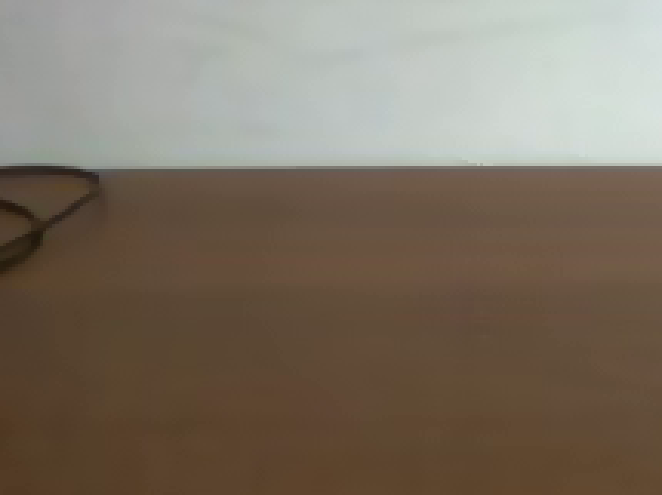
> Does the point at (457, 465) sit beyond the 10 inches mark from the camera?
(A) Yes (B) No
A
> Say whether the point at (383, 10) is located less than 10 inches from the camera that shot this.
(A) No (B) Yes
A
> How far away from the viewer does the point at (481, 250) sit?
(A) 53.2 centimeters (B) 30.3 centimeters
A
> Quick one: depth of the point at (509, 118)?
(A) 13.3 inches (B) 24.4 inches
B
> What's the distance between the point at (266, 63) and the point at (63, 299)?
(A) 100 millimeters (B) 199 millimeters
B
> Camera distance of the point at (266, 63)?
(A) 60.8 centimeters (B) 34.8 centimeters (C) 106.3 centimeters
A
